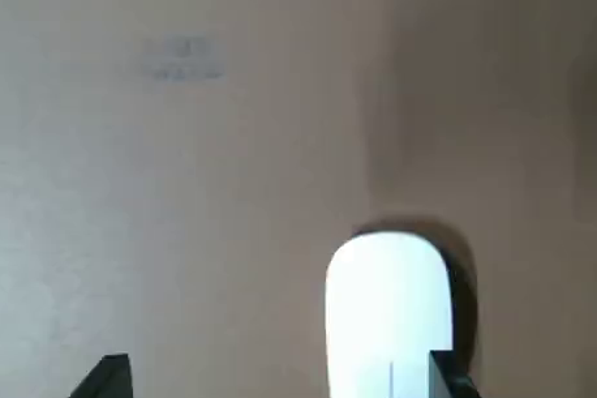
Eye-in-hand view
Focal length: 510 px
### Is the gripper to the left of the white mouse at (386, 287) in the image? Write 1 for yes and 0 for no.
1

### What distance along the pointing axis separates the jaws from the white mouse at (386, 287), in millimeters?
76 mm

